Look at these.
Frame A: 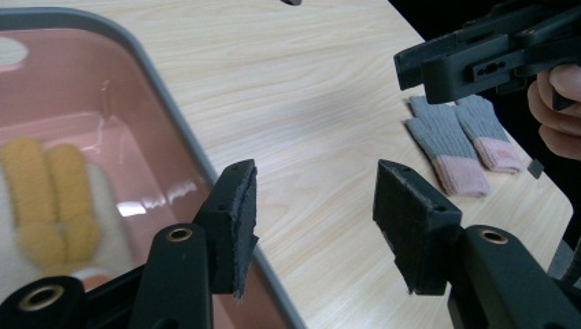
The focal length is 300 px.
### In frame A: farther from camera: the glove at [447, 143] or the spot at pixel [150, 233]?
The glove at [447, 143] is more distant.

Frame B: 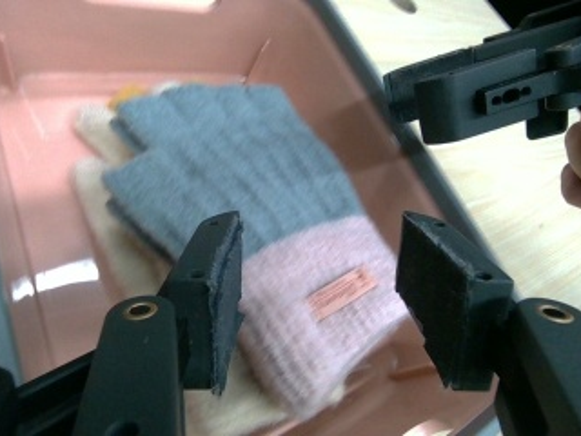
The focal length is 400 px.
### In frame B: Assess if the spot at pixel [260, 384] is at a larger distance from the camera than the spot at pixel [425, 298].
Yes

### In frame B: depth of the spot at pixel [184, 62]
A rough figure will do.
11 inches or so.

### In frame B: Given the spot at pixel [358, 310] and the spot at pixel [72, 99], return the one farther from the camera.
The spot at pixel [72, 99], by depth.

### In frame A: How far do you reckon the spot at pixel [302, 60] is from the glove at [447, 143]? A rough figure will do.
Best guess: 9 inches.

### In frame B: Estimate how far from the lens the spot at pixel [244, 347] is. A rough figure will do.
Around 6 inches.

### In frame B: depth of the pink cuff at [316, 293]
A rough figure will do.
Its depth is about 6 inches.

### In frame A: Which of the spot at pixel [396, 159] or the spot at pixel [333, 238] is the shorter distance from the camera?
Should be the spot at pixel [333, 238].

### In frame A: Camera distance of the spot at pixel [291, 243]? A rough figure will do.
10 inches from the camera.

